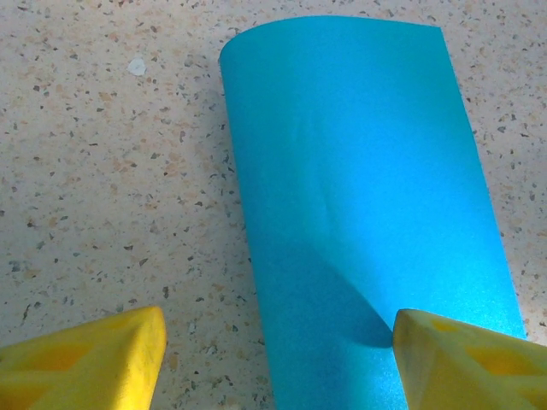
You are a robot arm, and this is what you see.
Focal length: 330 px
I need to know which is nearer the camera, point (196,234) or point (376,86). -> Point (376,86).
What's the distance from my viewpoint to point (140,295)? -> 12.3 cm.
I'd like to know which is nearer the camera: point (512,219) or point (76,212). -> Point (76,212).
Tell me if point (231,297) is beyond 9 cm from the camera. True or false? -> True.
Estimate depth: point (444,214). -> 10.6 cm.
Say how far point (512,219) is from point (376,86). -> 9.7 cm.
